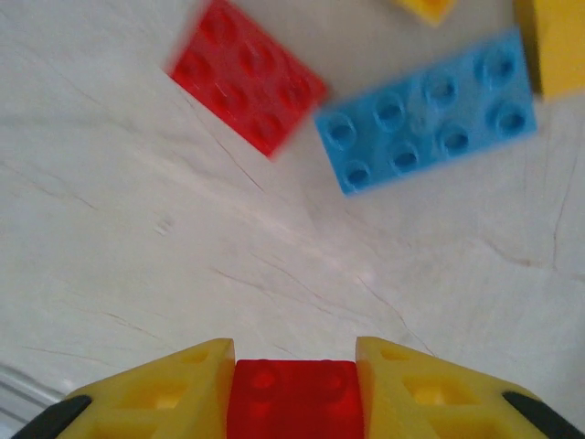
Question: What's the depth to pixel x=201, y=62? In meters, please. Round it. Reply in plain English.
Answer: The estimated depth of pixel x=201, y=62 from the camera is 0.12 meters.

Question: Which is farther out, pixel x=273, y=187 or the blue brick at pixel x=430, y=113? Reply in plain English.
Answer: Between pixel x=273, y=187 and the blue brick at pixel x=430, y=113, the greater distance from the camera belongs to pixel x=273, y=187.

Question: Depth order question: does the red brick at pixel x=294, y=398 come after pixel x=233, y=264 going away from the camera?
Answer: no

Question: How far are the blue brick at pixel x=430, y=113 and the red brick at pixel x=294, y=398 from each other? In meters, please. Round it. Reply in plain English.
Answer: The blue brick at pixel x=430, y=113 and the red brick at pixel x=294, y=398 are 0.09 meters apart.

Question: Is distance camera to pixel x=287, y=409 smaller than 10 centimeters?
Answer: yes

